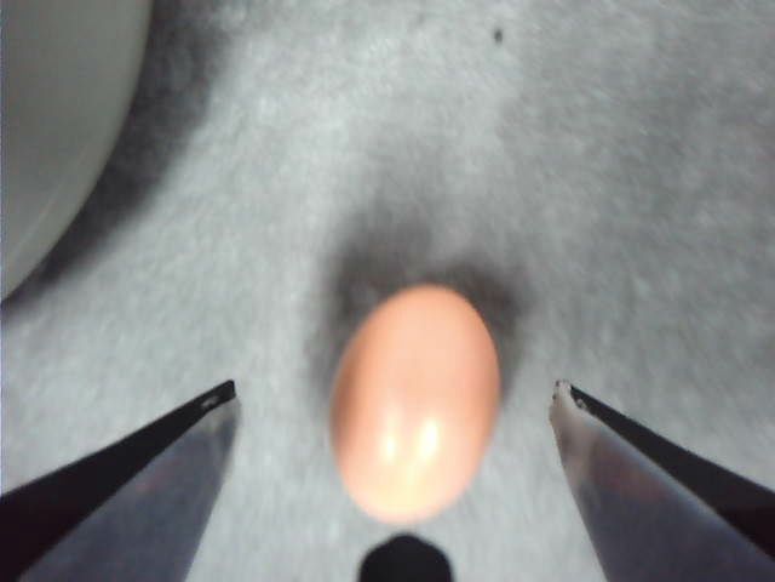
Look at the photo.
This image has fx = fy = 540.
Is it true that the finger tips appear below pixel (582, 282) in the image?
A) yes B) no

A

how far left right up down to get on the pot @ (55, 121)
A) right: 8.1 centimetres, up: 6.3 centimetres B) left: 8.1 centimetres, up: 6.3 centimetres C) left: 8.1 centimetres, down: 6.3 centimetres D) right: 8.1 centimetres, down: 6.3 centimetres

B

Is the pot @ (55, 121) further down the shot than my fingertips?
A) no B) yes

A

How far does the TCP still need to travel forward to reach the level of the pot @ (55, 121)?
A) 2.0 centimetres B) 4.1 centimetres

A

